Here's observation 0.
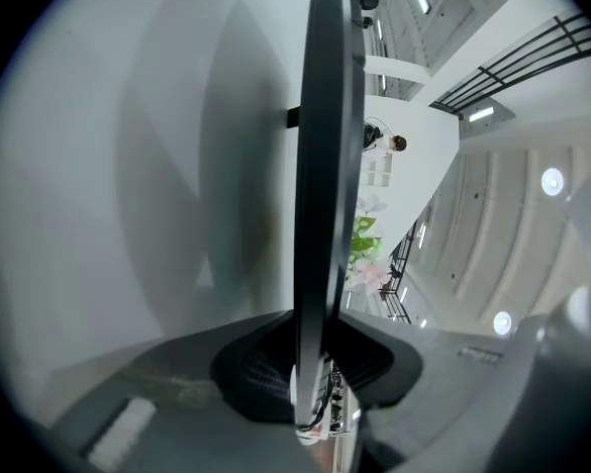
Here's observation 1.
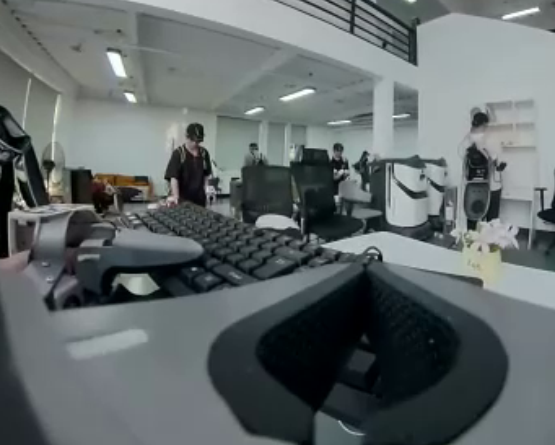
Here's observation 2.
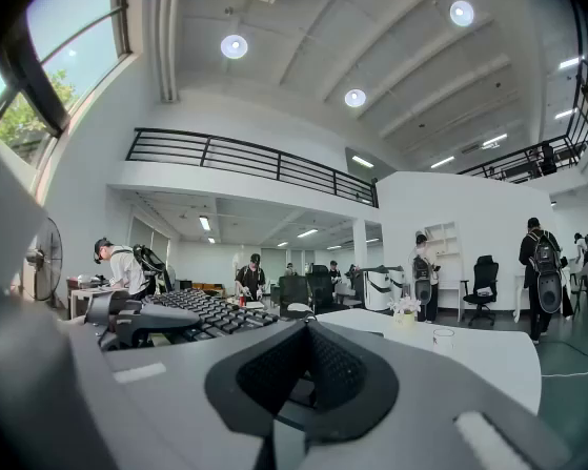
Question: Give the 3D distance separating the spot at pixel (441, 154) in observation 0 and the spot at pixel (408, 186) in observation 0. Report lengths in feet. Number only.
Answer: 3.3

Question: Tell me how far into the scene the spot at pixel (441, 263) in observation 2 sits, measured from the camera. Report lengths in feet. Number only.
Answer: 7.5

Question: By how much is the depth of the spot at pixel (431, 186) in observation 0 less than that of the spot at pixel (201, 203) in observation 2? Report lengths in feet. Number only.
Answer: 2.9

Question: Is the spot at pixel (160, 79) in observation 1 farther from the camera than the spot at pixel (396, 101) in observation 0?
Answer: Yes.

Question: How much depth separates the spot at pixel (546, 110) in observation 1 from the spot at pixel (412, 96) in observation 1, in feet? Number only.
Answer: 7.5

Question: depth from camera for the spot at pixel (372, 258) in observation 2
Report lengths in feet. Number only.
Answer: 18.0

